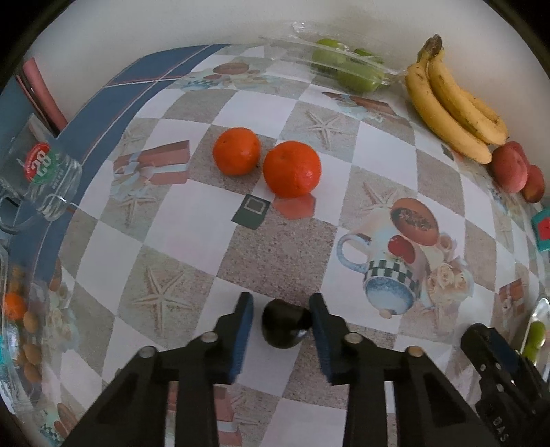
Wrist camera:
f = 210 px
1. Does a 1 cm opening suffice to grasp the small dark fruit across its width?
No.
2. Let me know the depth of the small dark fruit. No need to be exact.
About 11 cm.
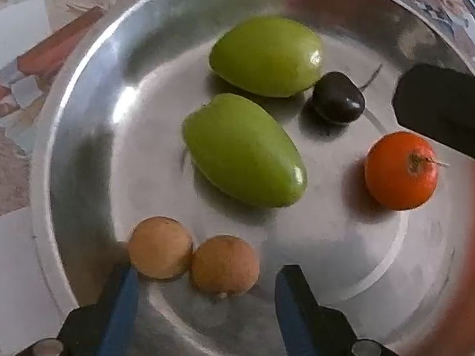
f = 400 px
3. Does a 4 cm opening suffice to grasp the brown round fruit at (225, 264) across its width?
Yes.
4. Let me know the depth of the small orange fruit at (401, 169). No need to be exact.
About 16 cm.
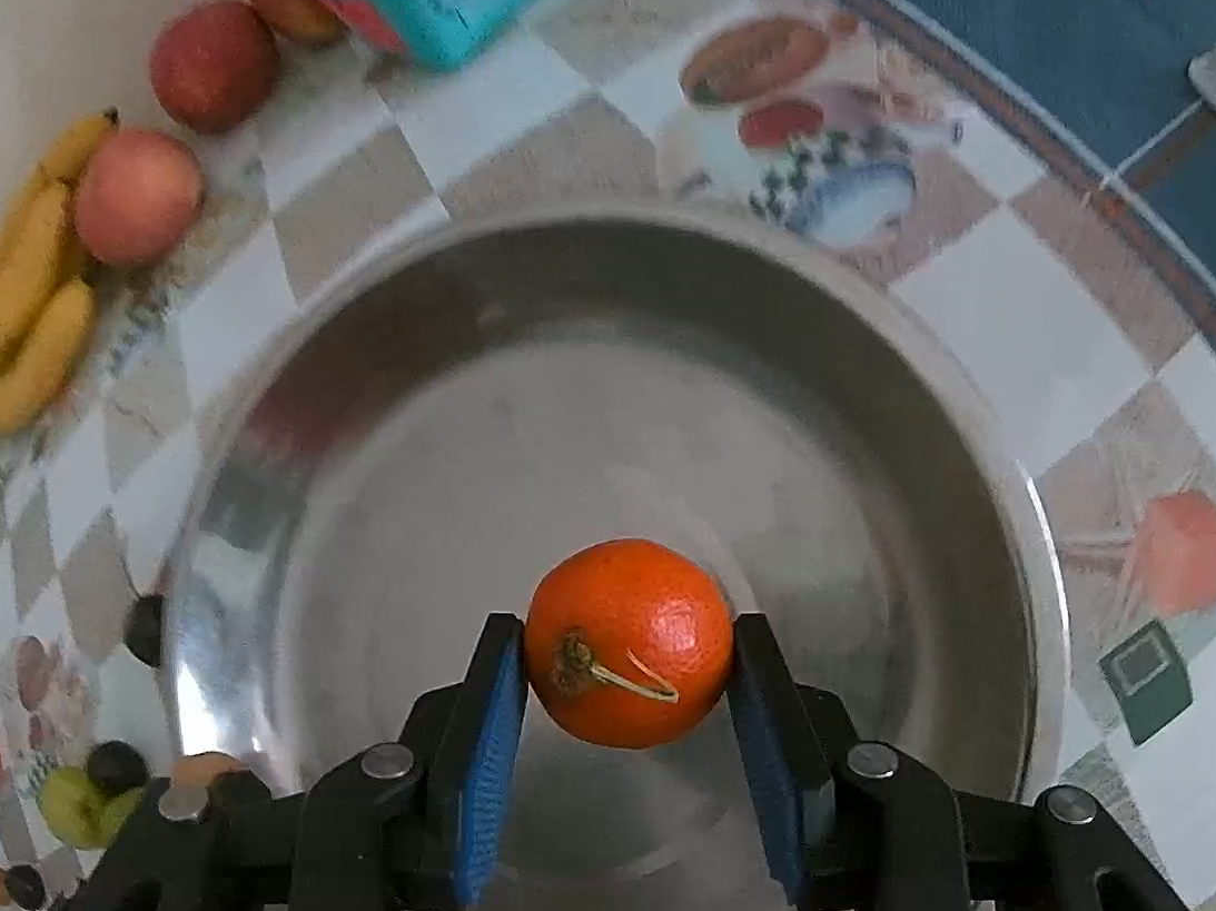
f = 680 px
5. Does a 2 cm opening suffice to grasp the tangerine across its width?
No.
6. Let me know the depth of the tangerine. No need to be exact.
About 10 cm.
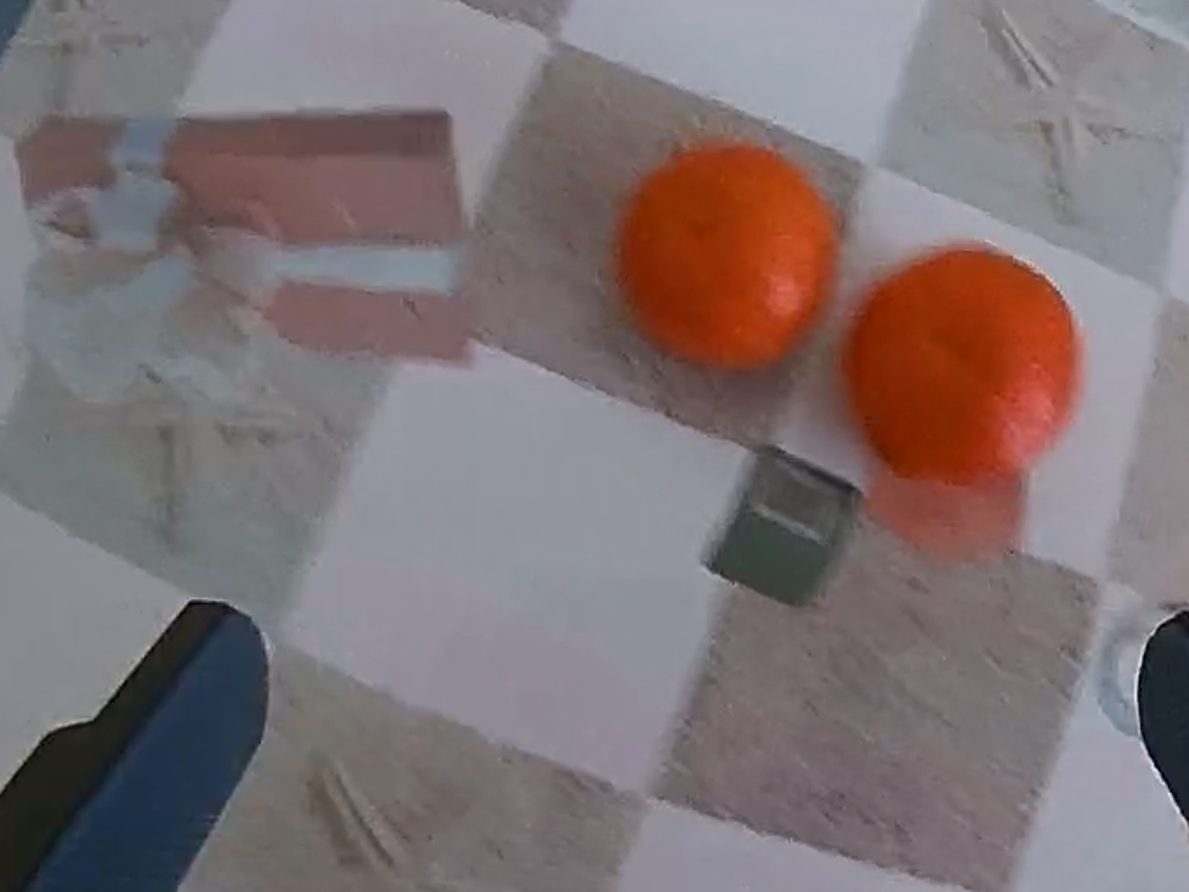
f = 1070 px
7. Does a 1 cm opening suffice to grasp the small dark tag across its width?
No.
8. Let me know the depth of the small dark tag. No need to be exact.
About 18 cm.
